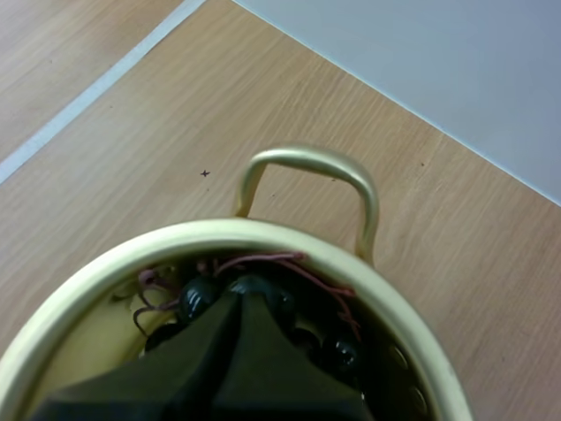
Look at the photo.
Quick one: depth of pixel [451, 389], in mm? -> It's 103 mm away.
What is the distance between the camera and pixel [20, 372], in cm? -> 11.5 cm or so.
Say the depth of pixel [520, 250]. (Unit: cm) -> I'd estimate 19.0 cm.
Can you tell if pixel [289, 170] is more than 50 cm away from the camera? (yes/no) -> no
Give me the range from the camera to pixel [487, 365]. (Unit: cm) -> About 17.2 cm.
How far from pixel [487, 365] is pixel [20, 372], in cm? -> About 20.4 cm apart.
